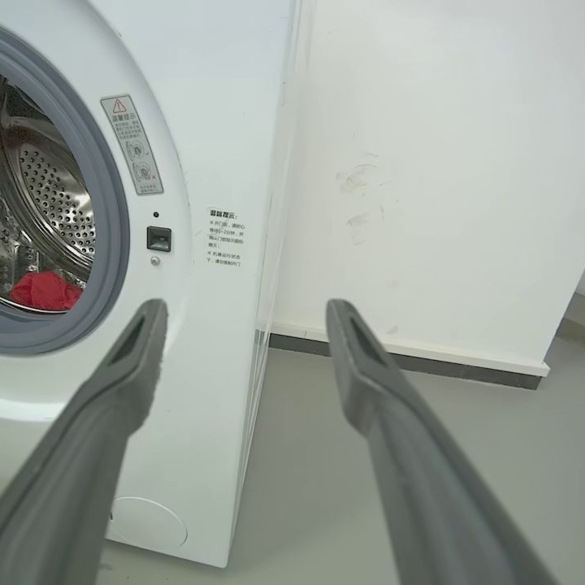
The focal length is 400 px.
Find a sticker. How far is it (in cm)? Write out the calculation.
Position in the image: (121, 112)
Opposite edges: (115, 97), (153, 193)
Apparent size = sqrt((153 - 115)**2 + (193 - 97)**2) = 103 px
Actual size ~ 8.2 cm
Depth = focal length * actual size / apparent size = 400 * 8.2 / 103 = 31.8 cm
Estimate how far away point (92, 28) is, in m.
0.303
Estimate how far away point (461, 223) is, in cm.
86.9
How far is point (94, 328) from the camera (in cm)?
43.1
